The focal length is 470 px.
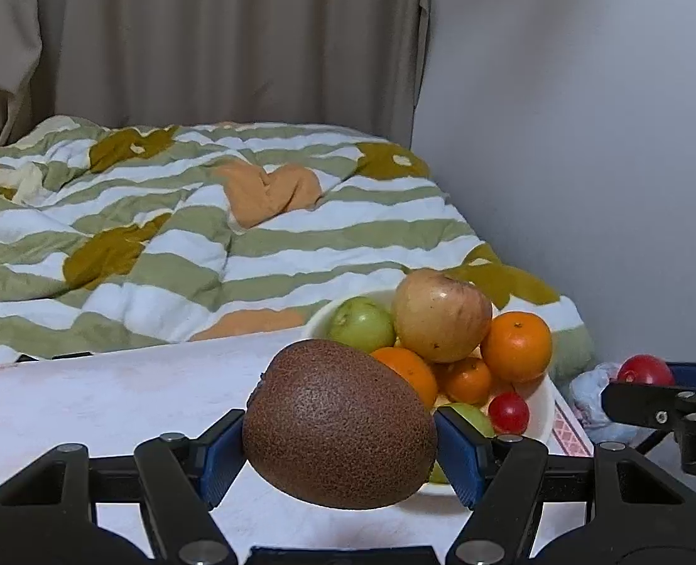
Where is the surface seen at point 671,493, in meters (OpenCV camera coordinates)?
(0.064, 0.040, 0.069)

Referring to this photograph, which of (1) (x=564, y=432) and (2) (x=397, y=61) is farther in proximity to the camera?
(2) (x=397, y=61)

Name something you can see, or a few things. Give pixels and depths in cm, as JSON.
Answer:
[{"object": "brown kiwi", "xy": [339, 434], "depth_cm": 12.7}]

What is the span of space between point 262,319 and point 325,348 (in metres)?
0.478

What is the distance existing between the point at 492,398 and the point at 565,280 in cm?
65.0

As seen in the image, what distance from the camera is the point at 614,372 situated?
2.510 feet

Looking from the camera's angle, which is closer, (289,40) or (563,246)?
(563,246)

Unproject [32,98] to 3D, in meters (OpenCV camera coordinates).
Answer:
(-0.900, -0.546, 1.051)

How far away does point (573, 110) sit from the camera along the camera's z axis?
2.658 feet

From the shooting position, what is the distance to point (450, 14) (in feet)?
3.660

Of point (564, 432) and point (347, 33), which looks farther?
point (347, 33)

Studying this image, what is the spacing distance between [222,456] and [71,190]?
0.988 m

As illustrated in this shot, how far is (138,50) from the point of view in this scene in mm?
1138

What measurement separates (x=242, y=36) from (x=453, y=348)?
1224mm

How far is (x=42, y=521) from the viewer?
5.8 cm

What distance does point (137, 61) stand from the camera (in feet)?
3.810

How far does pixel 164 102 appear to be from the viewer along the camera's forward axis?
1.269 meters

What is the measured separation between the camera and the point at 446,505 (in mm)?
286
